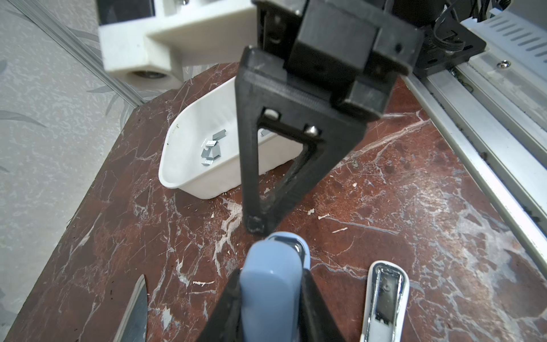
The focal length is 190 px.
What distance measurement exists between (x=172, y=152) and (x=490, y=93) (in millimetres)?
400

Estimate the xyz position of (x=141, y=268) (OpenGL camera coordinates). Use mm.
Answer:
(-192, -135, -281)

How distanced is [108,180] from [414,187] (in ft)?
2.01

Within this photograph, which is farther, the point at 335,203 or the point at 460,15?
the point at 460,15

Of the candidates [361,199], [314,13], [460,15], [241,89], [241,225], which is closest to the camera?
[314,13]

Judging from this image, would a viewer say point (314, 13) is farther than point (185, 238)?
No

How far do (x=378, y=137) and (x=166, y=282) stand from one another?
12.52 inches

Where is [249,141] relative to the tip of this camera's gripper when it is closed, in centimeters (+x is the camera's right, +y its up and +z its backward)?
(-1.1, 6.5, -0.5)

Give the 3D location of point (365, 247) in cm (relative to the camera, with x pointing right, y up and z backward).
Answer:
(8.7, -6.7, -17.9)

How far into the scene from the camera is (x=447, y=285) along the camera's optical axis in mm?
144

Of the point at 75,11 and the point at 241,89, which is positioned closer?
the point at 241,89

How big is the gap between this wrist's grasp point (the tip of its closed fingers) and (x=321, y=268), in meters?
0.11

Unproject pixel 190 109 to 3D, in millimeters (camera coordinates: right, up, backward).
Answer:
(-142, 99, -333)

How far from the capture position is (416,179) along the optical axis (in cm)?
19.0

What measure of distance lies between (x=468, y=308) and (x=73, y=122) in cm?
83.0

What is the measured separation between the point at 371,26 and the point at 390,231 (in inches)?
6.51

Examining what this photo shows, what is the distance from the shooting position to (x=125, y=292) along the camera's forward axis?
0.888 ft

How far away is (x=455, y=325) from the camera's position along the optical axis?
13.3 cm

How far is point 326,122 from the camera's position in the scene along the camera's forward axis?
0.307 ft

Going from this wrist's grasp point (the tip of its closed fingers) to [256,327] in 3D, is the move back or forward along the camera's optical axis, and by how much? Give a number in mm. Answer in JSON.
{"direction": "back", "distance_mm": 17}

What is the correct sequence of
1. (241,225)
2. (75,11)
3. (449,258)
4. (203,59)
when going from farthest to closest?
(75,11) > (241,225) > (449,258) > (203,59)

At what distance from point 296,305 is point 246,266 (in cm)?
2.4

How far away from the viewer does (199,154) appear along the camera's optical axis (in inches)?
13.83

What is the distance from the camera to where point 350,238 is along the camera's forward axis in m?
0.19

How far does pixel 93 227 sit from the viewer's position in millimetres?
391

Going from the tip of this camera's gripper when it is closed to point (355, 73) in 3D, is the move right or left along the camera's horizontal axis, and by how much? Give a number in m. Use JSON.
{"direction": "right", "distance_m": 0.032}

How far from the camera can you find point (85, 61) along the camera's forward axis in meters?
0.59
